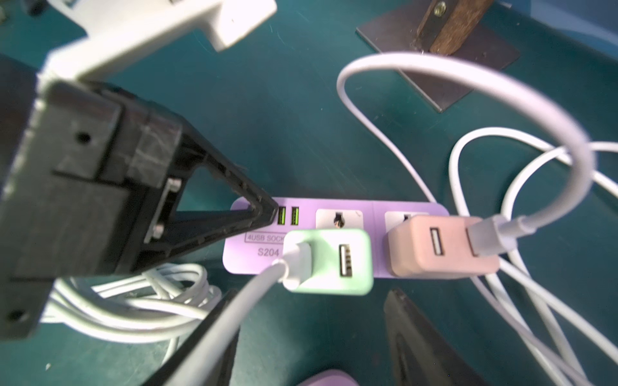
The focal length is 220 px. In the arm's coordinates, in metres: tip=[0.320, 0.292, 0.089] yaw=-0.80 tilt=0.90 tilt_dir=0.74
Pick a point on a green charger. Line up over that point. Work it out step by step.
Green charger: pixel (325, 264)
Where the gripper would land: (312, 299)
Error right in the picture ≈ 0.004 m
Error up in the picture ≈ 0.017 m
Picture right, in the arm's axes = (cos(yaw), sin(yaw)) = (cos(-0.80), sin(-0.80)) = (0.697, -0.717)
Picture up, in the arm's axes = (-sin(yaw), cos(yaw)) = (0.717, 0.697)
Move = error right × picture right + error up × picture up = 0.004 × (0.697, -0.717) + 0.017 × (0.717, 0.697) = (0.015, 0.009) m
Target = tip + move = (0.320, 0.292) + (0.015, 0.009) = (0.335, 0.301) m
Length of the move = √(0.015² + 0.009²) = 0.017 m
Lined up before moving (within 0.02 m)? 0.017 < 0.02, so yes
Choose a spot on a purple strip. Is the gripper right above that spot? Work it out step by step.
Purple strip: pixel (371, 217)
Where the gripper would land: (312, 299)
Error right in the picture ≈ 0.042 m
Error up in the picture ≈ 0.050 m
Picture right, in the arm's axes = (cos(yaw), sin(yaw)) = (cos(-0.80), sin(-0.80)) = (0.697, -0.717)
Picture up, in the arm's axes = (-sin(yaw), cos(yaw)) = (0.717, 0.697)
Move = error right × picture right + error up × picture up = 0.042 × (0.697, -0.717) + 0.050 × (0.717, 0.697) = (0.065, 0.005) m
Target = tip + move = (0.320, 0.292) + (0.065, 0.005) = (0.385, 0.297) m
Length of the move = √(0.065² + 0.005²) = 0.065 m
Lined up (within 0.02 m)? 0.065 ≥ 0.02, so no
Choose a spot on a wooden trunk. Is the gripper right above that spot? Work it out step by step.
Wooden trunk: pixel (448, 23)
Where the gripper would land: (312, 299)
Error right in the picture ≈ 0.138 m
Error up in the picture ≈ 0.235 m
Picture right, in the arm's axes = (cos(yaw), sin(yaw)) = (cos(-0.80), sin(-0.80)) = (0.697, -0.717)
Picture up, in the arm's axes = (-sin(yaw), cos(yaw)) = (0.717, 0.697)
Move = error right × picture right + error up × picture up = 0.138 × (0.697, -0.717) + 0.235 × (0.717, 0.697) = (0.265, 0.065) m
Target = tip + move = (0.320, 0.292) + (0.265, 0.065) = (0.585, 0.357) m
Length of the move = √(0.265² + 0.065²) = 0.273 m
Lined up (within 0.02 m)? 0.273 ≥ 0.02, so no
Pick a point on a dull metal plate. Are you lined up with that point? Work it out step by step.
Dull metal plate: pixel (491, 53)
Where the gripper would land: (312, 299)
Error right in the picture ≈ 0.221 m
Error up in the picture ≈ 0.254 m
Picture right, in the arm's axes = (cos(yaw), sin(yaw)) = (cos(-0.80), sin(-0.80)) = (0.697, -0.717)
Picture up, in the arm's axes = (-sin(yaw), cos(yaw)) = (0.717, 0.697)
Move = error right × picture right + error up × picture up = 0.221 × (0.697, -0.717) + 0.254 × (0.717, 0.697) = (0.336, 0.019) m
Target = tip + move = (0.320, 0.292) + (0.336, 0.019) = (0.656, 0.311) m
Length of the move = √(0.336² + 0.019²) = 0.337 m
Lined up (within 0.02 m)? 0.337 ≥ 0.02, so no
